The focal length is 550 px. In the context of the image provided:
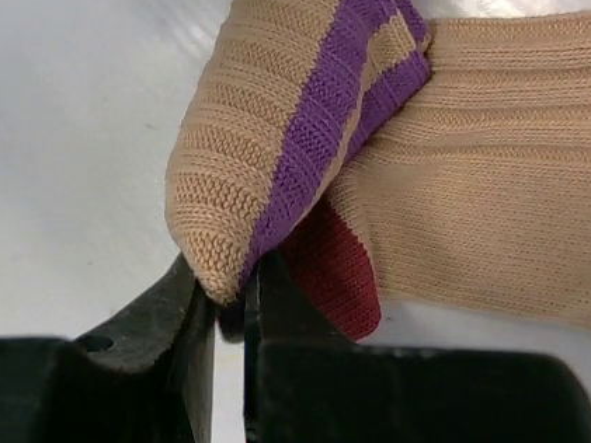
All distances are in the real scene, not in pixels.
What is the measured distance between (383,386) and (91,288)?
0.19 metres

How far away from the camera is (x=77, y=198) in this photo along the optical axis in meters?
0.20

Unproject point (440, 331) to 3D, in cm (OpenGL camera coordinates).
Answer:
(3.9, -3.0, -15.7)

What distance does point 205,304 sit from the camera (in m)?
0.10

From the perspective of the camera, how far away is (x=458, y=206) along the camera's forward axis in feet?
0.47

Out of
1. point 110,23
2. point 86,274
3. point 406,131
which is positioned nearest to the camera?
point 406,131

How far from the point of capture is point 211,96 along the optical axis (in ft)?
0.39

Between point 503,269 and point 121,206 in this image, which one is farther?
point 121,206

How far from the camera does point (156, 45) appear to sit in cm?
17.7

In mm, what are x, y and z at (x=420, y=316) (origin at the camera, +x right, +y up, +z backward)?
(34, -26, -158)

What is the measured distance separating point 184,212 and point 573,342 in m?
0.10

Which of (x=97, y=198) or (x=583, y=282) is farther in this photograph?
(x=97, y=198)

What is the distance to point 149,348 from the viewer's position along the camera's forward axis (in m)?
0.07

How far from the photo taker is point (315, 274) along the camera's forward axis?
5.67 inches

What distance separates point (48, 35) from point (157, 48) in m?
0.05

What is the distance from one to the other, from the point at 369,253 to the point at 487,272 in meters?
0.03

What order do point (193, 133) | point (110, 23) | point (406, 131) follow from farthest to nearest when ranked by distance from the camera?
point (110, 23) → point (406, 131) → point (193, 133)

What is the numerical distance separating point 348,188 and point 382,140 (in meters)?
0.02

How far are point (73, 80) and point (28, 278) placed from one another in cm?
8.1

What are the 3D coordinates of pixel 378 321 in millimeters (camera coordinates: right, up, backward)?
(22, -26, -151)

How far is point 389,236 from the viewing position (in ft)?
0.49

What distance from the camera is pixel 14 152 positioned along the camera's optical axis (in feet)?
0.68

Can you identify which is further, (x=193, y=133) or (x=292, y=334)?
(x=193, y=133)
